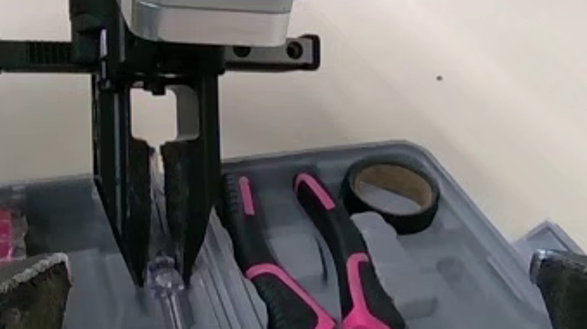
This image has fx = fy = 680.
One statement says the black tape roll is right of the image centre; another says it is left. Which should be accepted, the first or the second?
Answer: the first
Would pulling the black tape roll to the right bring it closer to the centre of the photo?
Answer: no
